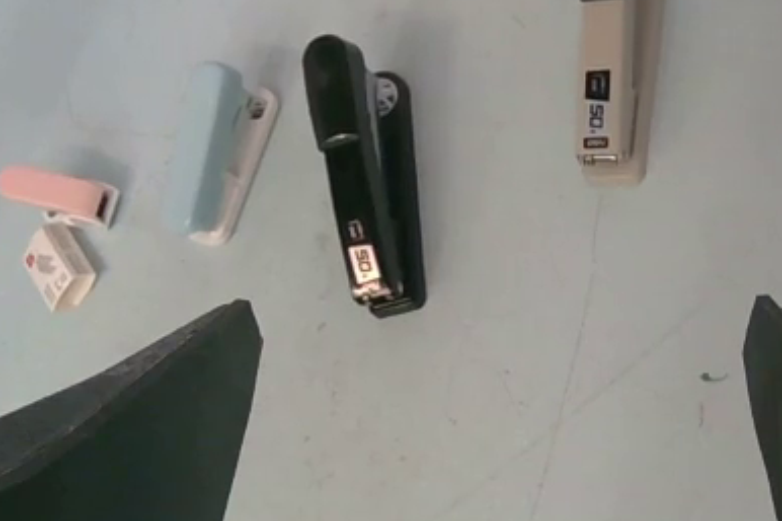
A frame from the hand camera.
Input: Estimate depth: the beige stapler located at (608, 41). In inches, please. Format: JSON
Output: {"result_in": 17.3}
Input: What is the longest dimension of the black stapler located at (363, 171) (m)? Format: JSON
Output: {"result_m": 0.149}
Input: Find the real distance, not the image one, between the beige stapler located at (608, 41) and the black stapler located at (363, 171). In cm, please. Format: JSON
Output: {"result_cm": 14.3}
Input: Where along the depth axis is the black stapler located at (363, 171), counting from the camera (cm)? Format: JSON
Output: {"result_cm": 45.8}
